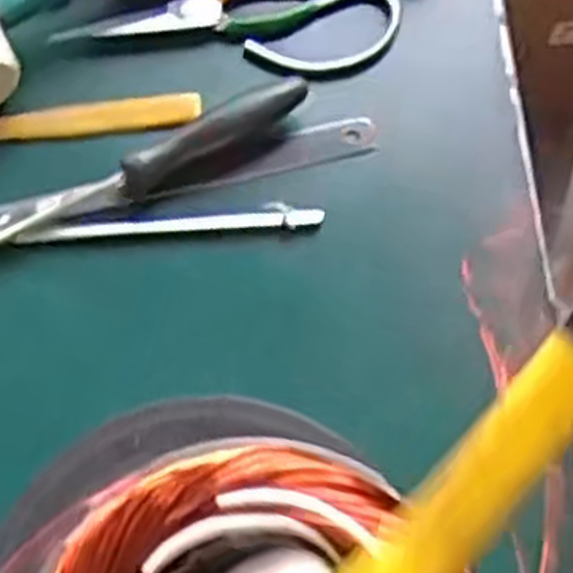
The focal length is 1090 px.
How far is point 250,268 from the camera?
0.551 meters

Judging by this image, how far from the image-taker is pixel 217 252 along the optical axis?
0.547 metres

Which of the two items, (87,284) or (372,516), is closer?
(372,516)

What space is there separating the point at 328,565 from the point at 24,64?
13.50 inches

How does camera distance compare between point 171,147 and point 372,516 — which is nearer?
point 372,516

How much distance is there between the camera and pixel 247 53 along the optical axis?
0.579m

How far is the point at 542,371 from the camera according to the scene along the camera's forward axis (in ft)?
0.972

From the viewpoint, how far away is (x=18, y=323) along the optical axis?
1.720 ft

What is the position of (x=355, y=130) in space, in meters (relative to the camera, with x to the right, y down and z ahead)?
(0.036, -0.082, 0.574)

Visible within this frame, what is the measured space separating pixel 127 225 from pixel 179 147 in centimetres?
4.7

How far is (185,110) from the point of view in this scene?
568 millimetres

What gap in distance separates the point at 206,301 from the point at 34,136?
4.90 inches

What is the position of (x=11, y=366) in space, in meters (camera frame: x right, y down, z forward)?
(-0.131, 0.038, 0.522)

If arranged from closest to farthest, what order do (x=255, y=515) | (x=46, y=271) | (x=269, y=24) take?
(x=255, y=515) < (x=46, y=271) < (x=269, y=24)

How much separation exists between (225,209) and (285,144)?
0.048 m

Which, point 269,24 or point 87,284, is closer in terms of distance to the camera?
point 87,284

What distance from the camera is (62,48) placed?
1.874 feet

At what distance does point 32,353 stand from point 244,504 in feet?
0.756

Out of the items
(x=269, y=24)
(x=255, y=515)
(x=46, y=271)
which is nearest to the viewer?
(x=255, y=515)

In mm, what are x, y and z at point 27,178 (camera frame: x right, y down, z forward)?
(-133, -55, 553)

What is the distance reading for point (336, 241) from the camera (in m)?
0.557

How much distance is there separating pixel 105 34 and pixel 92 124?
0.053 meters

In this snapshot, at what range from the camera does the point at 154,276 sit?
54.2 centimetres
